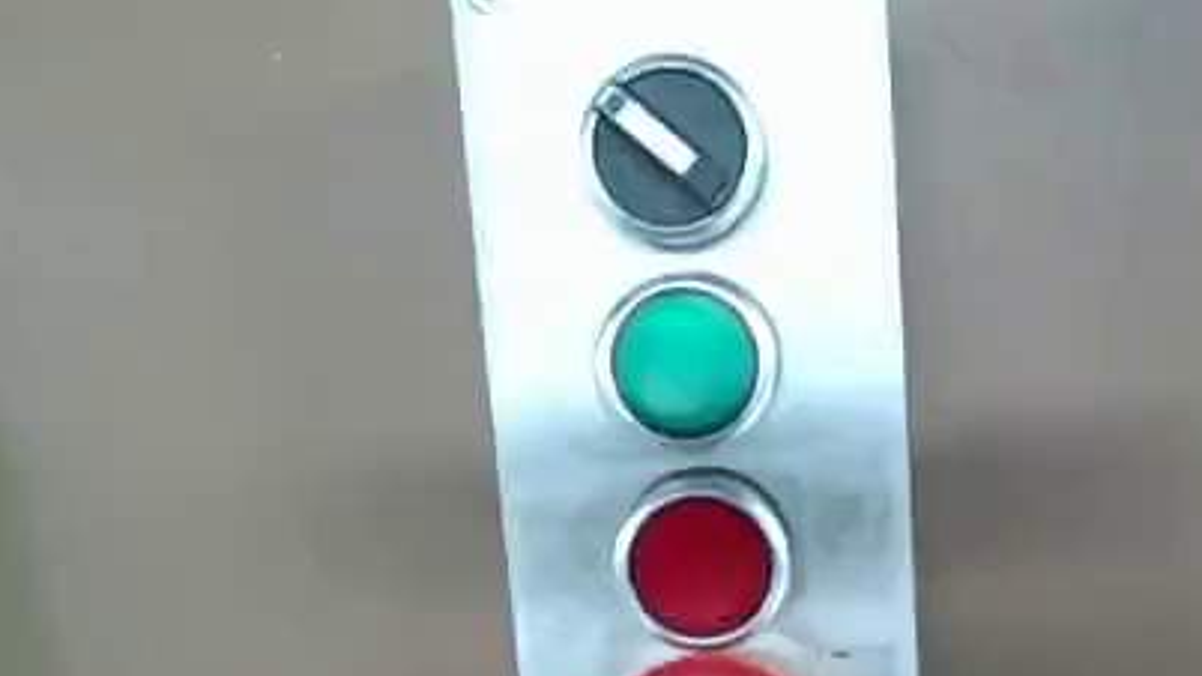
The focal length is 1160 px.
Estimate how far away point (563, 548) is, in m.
0.198
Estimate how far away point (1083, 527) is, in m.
0.265
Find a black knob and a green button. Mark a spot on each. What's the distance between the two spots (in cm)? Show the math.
Black knob: pixel (677, 157), depth ≈ 17.6 cm
Green button: pixel (683, 348), depth ≈ 18.4 cm
Difference across the image ≈ 2.8 cm
Depth difference = 18.4 − 17.6 = 0.8 cm
Total distance = √(difference across the image² + depth difference²) = √(2.8² + 0.8²) = 2.9 cm
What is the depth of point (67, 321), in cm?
26.7
